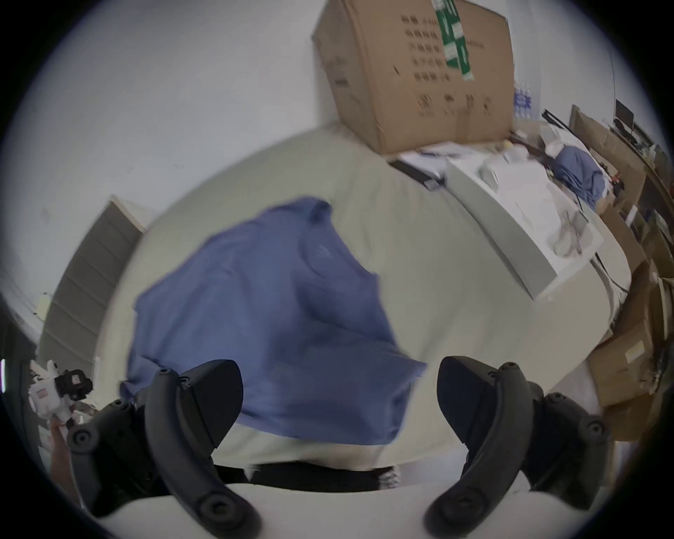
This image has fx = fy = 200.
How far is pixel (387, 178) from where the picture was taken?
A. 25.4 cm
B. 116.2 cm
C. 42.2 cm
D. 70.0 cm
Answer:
C. 42.2 cm
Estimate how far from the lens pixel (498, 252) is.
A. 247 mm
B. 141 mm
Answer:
A. 247 mm
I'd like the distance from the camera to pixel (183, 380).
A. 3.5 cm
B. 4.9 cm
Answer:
B. 4.9 cm
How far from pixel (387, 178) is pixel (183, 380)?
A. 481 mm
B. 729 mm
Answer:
A. 481 mm
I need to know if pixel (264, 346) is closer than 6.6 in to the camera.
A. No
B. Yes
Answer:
A. No
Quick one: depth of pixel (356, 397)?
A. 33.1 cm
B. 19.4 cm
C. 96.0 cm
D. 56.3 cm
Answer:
B. 19.4 cm
